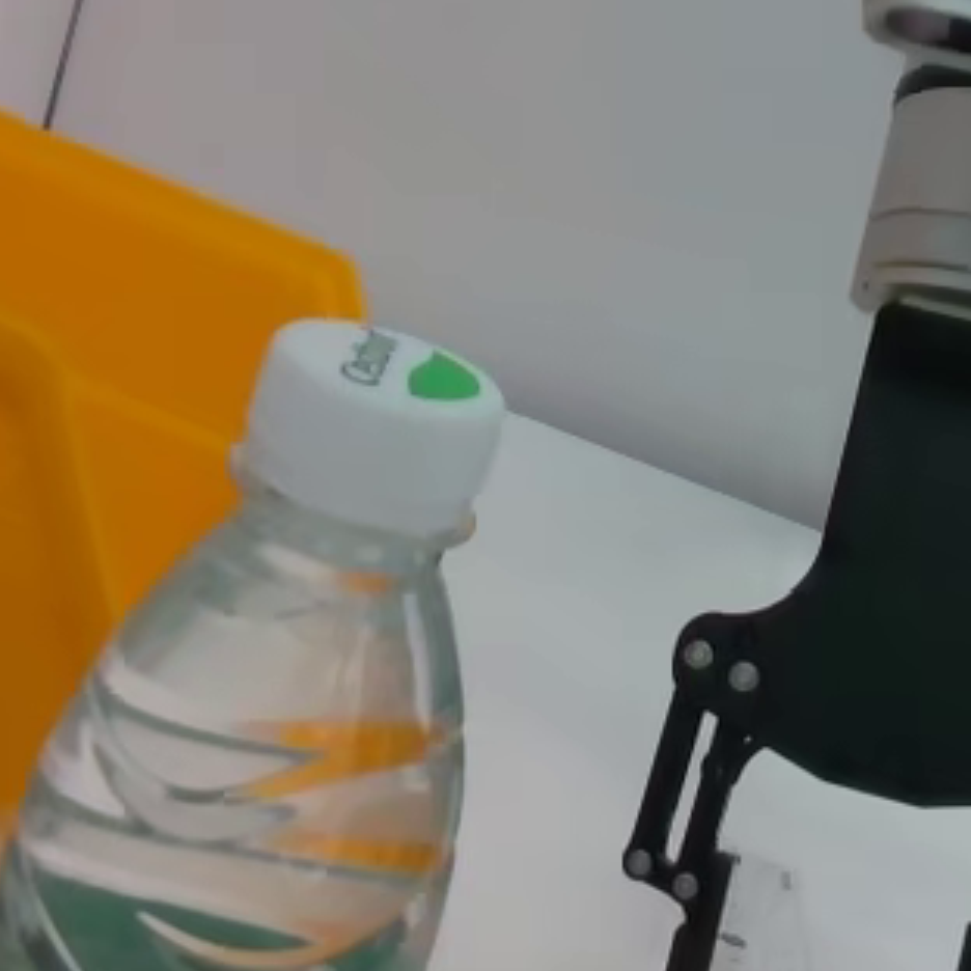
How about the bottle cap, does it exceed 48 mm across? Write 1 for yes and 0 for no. 0
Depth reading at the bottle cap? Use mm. about 230 mm
